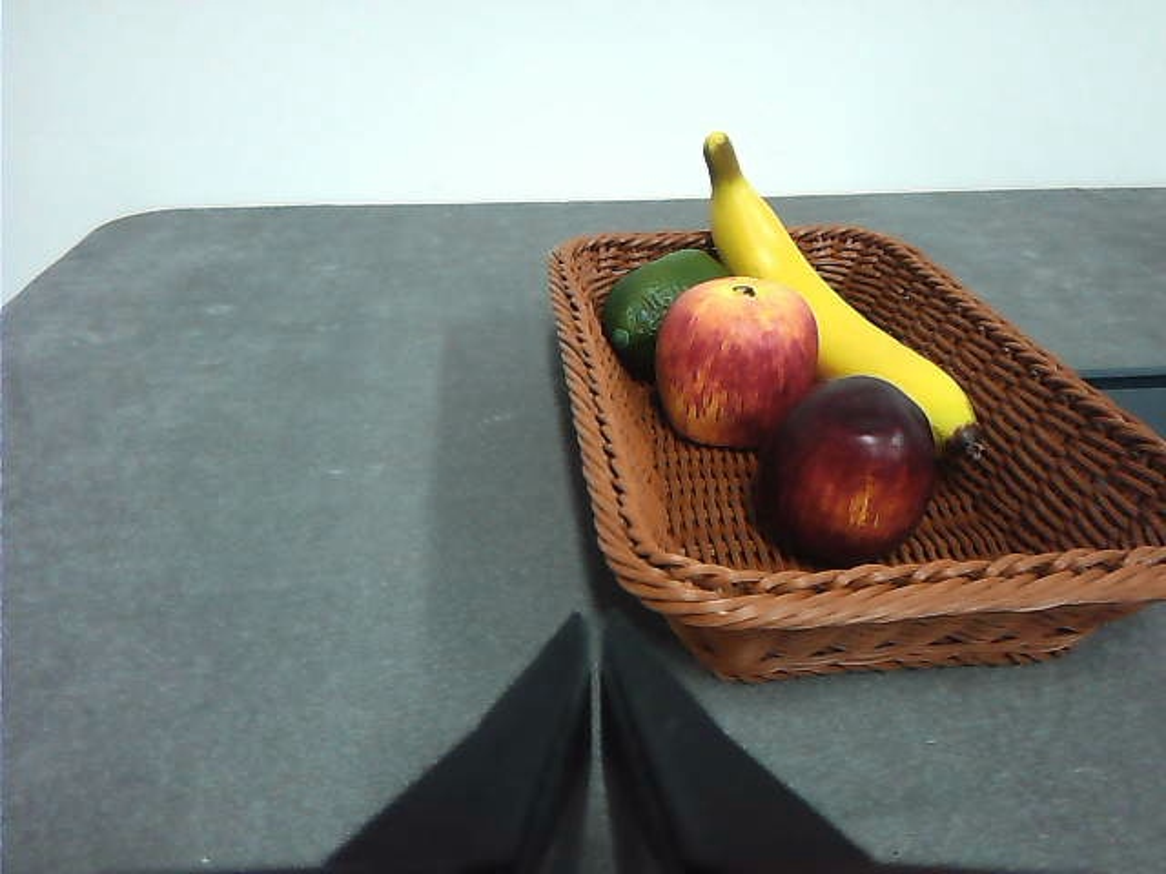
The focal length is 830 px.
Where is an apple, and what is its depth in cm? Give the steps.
Location: (738, 335)
Edge pixels: (736, 277), (736, 447)
Size in the image = 447 - 277 = 170 px
Real size ≈ 7.3 cm
Distance from the camera = focal length × real size / size in the image = 830 × 7.3 / 170 = 35.6 cm
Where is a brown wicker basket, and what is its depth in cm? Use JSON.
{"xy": [977, 601], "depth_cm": 22.1}
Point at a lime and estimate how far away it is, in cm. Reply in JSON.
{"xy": [638, 304], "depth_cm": 39.9}
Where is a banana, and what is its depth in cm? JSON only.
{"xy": [755, 244], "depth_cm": 41.4}
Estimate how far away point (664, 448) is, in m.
0.368
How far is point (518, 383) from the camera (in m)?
0.442
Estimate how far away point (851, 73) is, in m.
0.702
